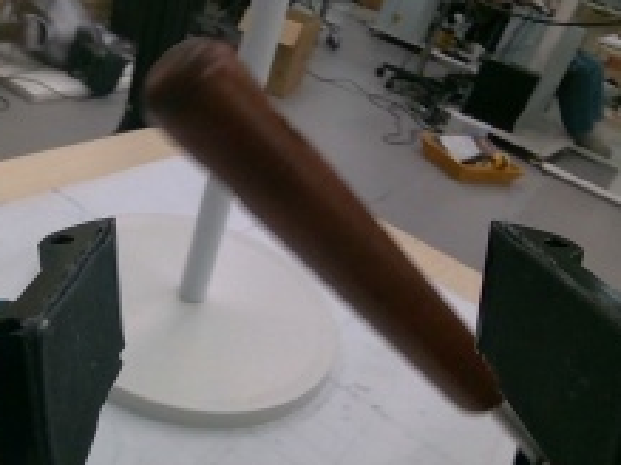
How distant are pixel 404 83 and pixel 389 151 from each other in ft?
3.741

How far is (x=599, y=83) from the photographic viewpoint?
12.528 ft

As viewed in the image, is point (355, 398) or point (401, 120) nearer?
point (355, 398)

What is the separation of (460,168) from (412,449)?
8.119 feet

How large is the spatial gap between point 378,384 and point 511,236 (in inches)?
13.25

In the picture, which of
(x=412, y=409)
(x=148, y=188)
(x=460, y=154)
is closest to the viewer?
(x=412, y=409)

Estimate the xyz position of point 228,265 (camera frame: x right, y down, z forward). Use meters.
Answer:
(-0.063, 0.025, 0.463)

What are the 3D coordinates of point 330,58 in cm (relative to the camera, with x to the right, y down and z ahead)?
(11.6, -112.1, 400.0)

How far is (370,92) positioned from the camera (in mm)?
3626

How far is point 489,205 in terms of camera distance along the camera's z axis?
2641 millimetres

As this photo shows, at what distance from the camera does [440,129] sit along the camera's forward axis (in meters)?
3.277

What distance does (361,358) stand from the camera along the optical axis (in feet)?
1.439

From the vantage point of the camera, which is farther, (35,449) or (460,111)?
(460,111)

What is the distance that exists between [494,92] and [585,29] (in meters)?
0.745

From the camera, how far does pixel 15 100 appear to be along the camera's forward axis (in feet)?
6.873

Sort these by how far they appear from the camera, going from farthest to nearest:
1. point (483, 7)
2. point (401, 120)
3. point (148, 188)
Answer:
point (483, 7)
point (401, 120)
point (148, 188)

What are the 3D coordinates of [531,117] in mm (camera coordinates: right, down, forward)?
(1250, -657, 3680)

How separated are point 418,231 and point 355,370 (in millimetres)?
1817

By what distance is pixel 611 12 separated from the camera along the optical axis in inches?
139.75

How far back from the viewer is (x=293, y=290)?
0.463 m

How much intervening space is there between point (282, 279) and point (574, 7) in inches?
146.95

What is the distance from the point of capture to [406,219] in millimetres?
2273

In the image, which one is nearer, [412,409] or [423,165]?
[412,409]
